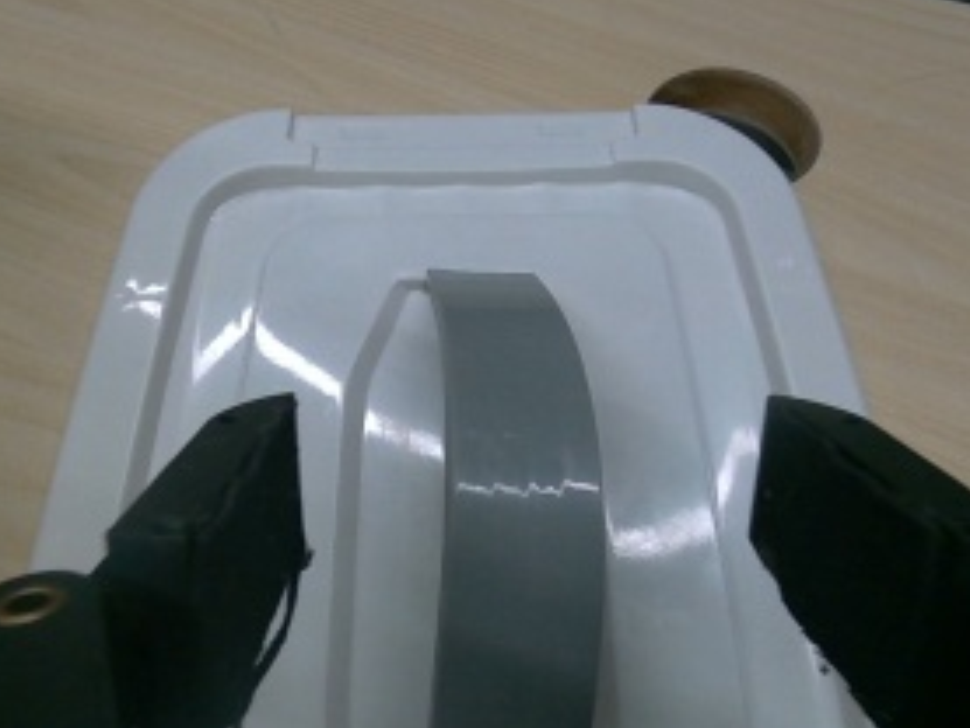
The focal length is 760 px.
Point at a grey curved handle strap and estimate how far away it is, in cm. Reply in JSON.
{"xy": [527, 519], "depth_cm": 11.9}
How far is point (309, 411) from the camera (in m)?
0.176
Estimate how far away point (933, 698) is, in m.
0.071
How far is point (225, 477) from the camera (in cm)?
7.8
